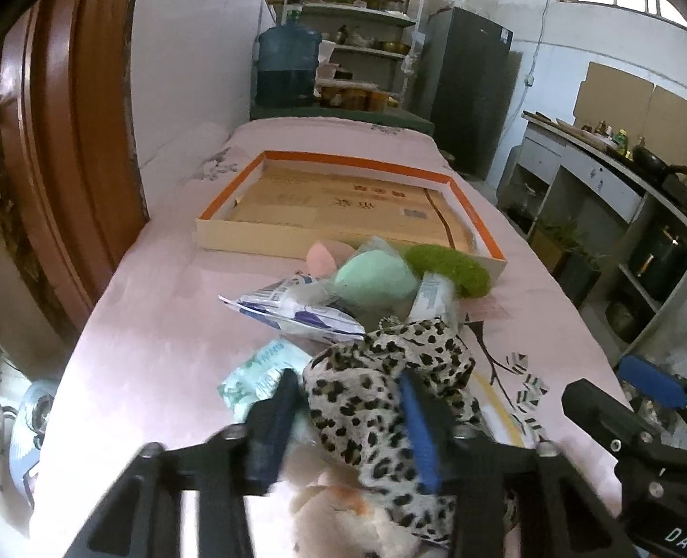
Q1. Which one is closer to the lens, the spot at (511,116) or the spot at (467,445), in this image?
A1. Of the spot at (511,116) and the spot at (467,445), the camera is closer to the spot at (467,445).

Q2. Which one is closer to the lens, the spot at (347,109) or the spot at (473,456), in this image?
A2. Of the spot at (347,109) and the spot at (473,456), the camera is closer to the spot at (473,456).

Q3. Which one is closer to the lens, the spot at (409,103) or the spot at (173,270), in this image?
A3. Of the spot at (409,103) and the spot at (173,270), the camera is closer to the spot at (173,270).

Q4. Determine whether the spot at (466,313) is positioned at a distance of less than 6 inches from the camera. (Y/N)
A4. N.

